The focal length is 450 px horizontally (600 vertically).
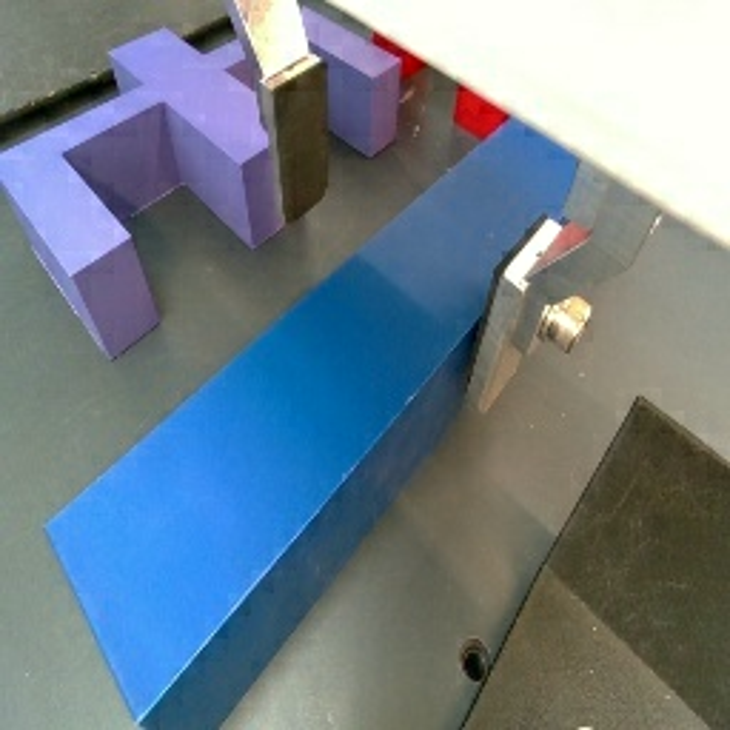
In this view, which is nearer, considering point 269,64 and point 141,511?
point 141,511

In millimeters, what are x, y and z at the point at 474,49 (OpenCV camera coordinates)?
(19, -39, 72)

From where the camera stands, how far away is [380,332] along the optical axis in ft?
0.376

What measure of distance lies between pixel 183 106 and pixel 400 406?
142mm

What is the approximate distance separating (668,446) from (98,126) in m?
0.205

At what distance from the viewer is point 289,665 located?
0.363 feet

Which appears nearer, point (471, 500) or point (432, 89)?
point (471, 500)

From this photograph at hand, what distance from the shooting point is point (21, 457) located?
13.6 centimetres

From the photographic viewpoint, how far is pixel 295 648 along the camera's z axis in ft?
0.369

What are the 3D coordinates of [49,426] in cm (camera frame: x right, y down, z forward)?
(-9.9, 1.4, 14.2)

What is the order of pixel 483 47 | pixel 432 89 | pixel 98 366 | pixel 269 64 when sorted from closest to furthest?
pixel 483 47
pixel 269 64
pixel 98 366
pixel 432 89

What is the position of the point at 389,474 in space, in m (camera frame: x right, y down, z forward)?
(0.009, 0.021, 0.116)

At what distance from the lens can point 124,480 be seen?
0.093 meters

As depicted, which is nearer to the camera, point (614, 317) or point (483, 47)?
point (483, 47)

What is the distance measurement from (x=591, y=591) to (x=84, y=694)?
126mm

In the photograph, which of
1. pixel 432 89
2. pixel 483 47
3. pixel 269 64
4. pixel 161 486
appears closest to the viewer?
pixel 483 47

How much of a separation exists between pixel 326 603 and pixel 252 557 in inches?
1.56

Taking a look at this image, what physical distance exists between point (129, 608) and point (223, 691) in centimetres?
2.7

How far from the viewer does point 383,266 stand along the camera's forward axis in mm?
127

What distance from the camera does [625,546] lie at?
0.108 meters

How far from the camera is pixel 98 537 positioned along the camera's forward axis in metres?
0.087

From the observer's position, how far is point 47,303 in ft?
0.551

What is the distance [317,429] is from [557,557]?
69mm
